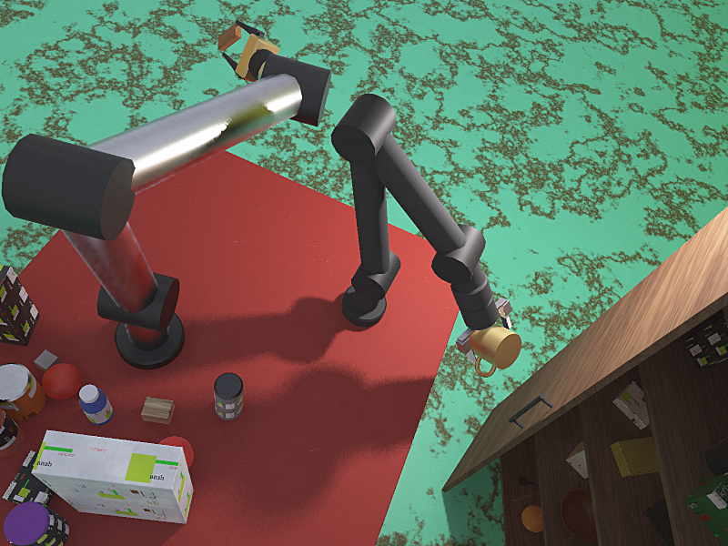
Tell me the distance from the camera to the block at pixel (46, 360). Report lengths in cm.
116.3
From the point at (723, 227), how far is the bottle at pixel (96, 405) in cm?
112.9
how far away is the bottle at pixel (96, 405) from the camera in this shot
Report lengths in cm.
107.3
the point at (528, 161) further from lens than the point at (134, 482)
Yes
